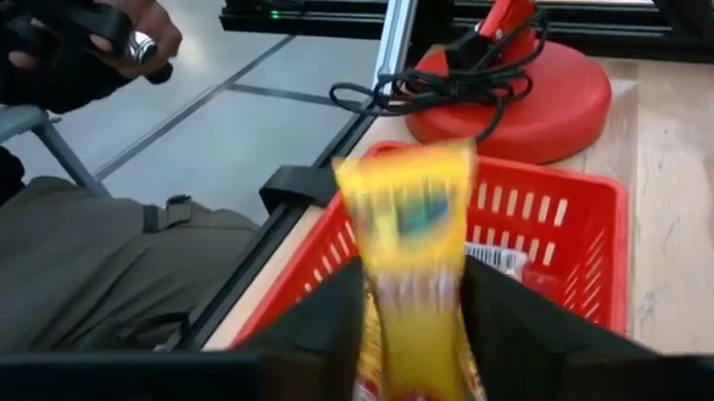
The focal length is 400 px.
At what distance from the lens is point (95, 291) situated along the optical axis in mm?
471

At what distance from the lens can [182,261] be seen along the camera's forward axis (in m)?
0.493

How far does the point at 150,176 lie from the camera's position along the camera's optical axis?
4.788 ft

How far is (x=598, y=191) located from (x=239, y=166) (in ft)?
4.524

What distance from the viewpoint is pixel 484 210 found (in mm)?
190

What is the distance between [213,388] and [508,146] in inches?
9.23

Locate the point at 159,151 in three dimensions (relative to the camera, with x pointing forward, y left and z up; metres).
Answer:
(1.569, 0.772, 0.190)

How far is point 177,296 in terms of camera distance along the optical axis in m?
0.477

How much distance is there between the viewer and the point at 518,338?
0.231 ft

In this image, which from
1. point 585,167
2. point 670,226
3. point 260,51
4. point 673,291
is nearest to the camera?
point 673,291

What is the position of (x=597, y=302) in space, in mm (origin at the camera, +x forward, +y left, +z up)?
(133, -84, -36)

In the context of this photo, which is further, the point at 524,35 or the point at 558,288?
the point at 524,35

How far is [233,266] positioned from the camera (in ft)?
0.739

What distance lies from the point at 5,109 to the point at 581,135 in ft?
2.265

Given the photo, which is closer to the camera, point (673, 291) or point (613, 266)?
point (613, 266)

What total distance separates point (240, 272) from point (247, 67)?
6.552ft

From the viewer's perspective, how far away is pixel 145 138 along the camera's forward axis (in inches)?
65.19

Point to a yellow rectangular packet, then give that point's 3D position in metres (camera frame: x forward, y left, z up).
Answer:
(416, 274), at (0.092, -0.014, -0.017)
